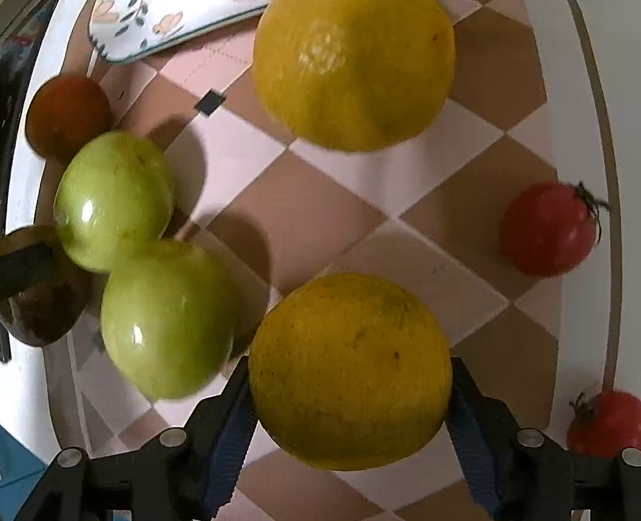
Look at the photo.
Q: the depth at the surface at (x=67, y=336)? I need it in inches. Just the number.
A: 8.0
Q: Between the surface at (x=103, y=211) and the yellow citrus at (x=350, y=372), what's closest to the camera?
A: yellow citrus at (x=350, y=372)
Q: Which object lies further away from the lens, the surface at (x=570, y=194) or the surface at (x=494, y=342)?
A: surface at (x=494, y=342)
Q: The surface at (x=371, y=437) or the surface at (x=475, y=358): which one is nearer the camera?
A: surface at (x=371, y=437)
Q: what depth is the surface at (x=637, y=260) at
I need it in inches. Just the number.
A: 3.8
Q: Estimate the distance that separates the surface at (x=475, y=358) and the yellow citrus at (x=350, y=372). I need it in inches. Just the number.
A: 2.3
